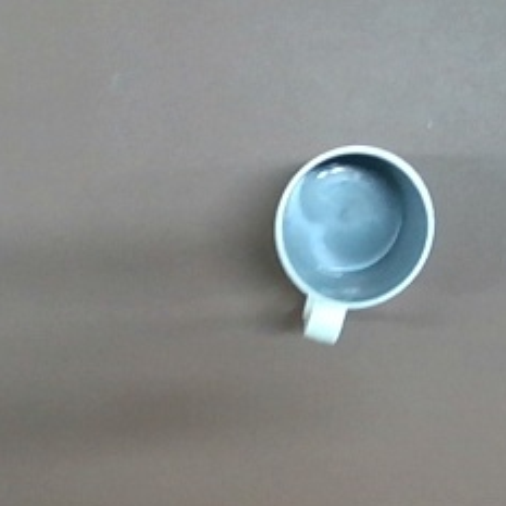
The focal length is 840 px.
Find the distance between the cup at x=352, y=224 and the camera.
1) 52.8 cm
2) 86.4 cm
3) 141.5 cm
=> 1
will need to grip the cup at x=352, y=224, how wide is it
1) 14.6 cm
2) 9.5 cm
=> 2
